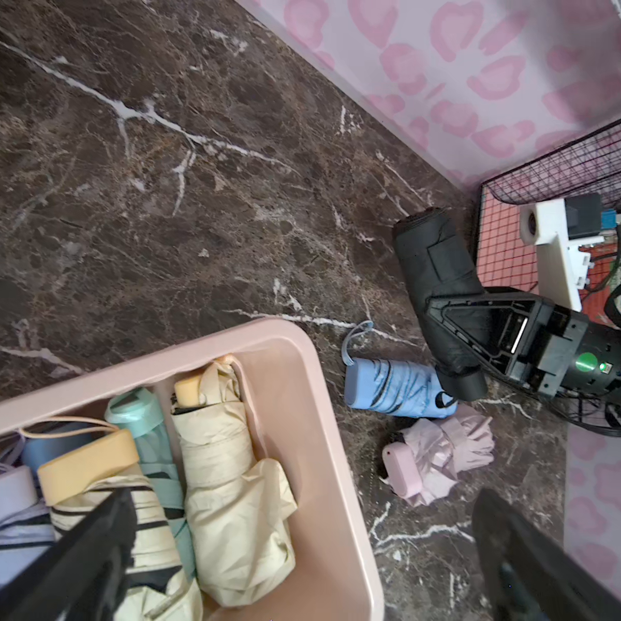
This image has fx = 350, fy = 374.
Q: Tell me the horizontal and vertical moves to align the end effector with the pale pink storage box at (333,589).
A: 2.2 cm to the right, 19.8 cm down
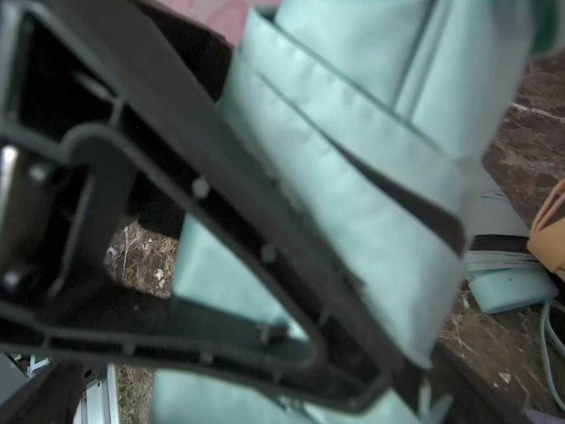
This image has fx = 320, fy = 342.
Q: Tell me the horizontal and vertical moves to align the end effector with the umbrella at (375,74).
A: 2.0 cm to the right, 7.9 cm up
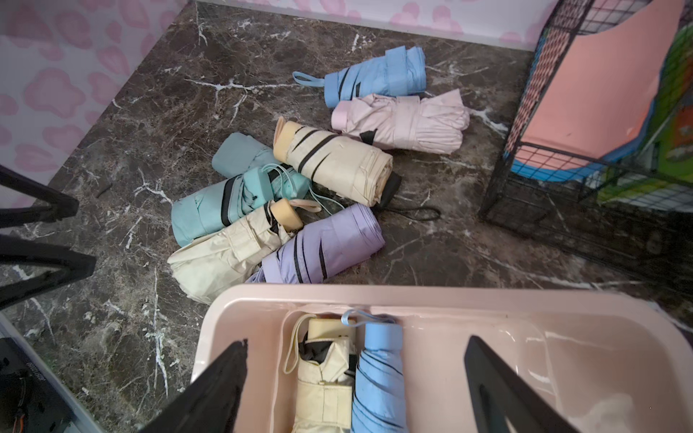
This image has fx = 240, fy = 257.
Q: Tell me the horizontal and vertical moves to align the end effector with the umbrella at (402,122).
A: 7.0 cm to the right, 5.0 cm up
